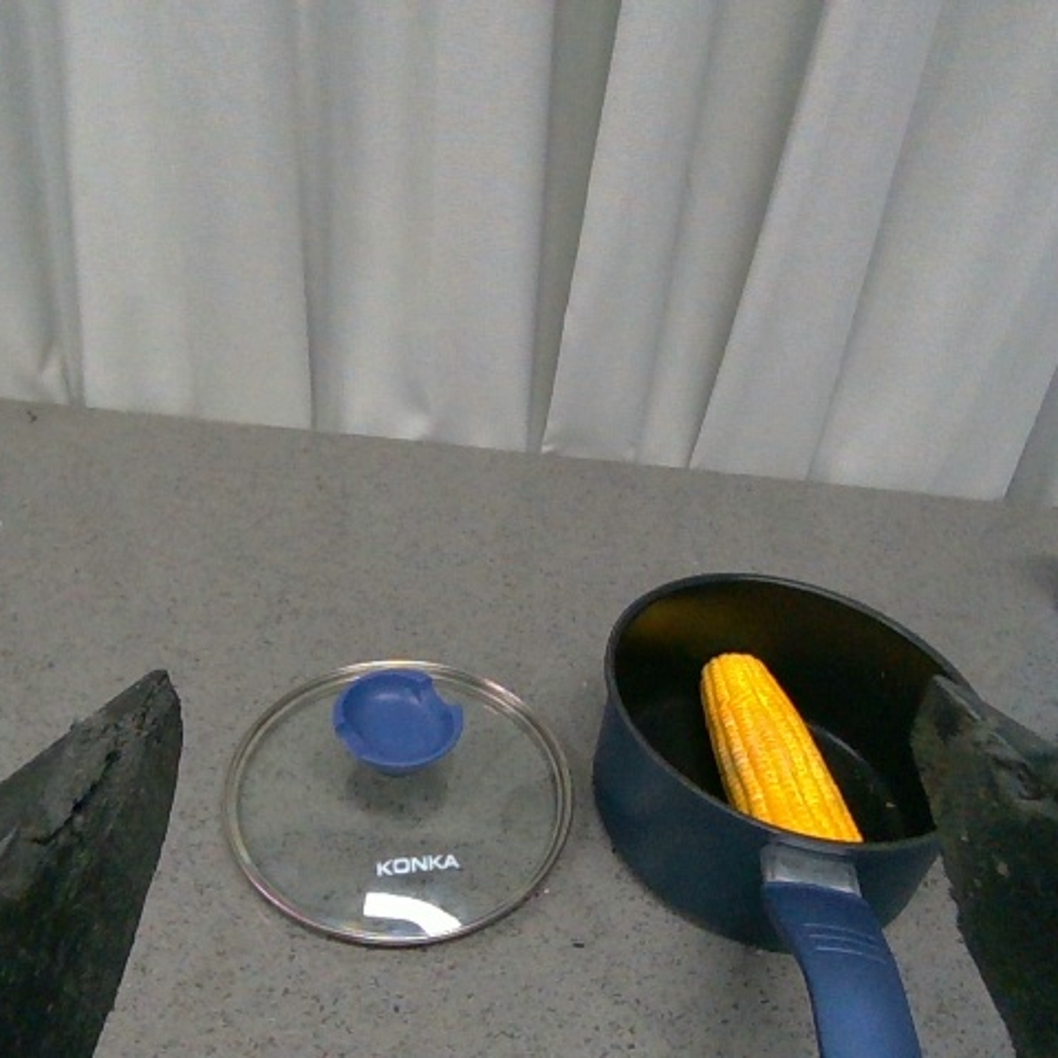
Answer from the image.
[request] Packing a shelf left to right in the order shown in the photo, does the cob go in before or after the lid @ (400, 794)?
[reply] after
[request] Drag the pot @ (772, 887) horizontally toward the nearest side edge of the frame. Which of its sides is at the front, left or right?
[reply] right
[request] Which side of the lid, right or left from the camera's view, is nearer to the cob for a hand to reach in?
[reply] right
